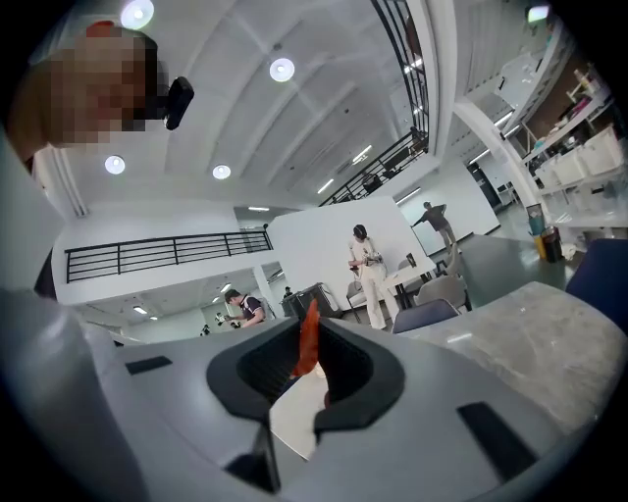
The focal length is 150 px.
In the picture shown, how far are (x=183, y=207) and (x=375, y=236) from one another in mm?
5578

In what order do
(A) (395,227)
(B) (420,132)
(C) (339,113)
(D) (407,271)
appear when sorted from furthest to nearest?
(C) (339,113) > (B) (420,132) > (A) (395,227) > (D) (407,271)

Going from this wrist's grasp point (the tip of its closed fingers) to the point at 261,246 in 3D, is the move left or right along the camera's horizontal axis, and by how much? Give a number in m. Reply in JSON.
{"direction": "left", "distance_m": 1.859}

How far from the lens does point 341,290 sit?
3.56 metres

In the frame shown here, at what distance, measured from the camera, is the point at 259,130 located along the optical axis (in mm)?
4018

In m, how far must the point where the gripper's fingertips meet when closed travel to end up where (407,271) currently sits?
2.06

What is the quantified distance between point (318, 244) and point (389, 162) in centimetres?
348.1

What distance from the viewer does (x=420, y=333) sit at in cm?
54.3

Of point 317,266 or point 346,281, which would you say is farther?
point 317,266

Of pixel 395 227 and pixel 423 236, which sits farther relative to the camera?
pixel 423 236

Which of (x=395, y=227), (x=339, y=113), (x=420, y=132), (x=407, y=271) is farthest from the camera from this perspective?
(x=339, y=113)

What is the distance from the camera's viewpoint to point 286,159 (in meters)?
5.46

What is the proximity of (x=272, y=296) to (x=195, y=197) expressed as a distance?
4.25 meters

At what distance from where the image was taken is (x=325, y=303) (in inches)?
137.70

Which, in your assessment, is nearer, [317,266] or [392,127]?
[317,266]

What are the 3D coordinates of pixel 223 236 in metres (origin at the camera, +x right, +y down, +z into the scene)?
(-2.839, -0.374, 4.278)

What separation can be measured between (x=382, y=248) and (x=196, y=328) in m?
9.34

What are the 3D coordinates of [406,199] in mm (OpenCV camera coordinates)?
(3247, -1697, 4478)

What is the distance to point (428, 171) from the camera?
3.15 m

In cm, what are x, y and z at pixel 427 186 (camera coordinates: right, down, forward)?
(379.7, -205.1, 397.5)

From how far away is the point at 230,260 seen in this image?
4.05 metres

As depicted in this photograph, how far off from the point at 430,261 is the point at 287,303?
3623 millimetres

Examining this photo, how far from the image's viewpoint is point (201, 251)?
366.8 centimetres

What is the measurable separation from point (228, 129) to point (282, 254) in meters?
4.43

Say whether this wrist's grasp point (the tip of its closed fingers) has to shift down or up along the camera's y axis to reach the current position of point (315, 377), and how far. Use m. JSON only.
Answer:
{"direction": "down", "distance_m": 0.593}

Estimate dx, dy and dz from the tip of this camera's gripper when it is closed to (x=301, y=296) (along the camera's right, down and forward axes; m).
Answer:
(-0.277, 1.192, 3.607)

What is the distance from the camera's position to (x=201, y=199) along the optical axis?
4.25 m
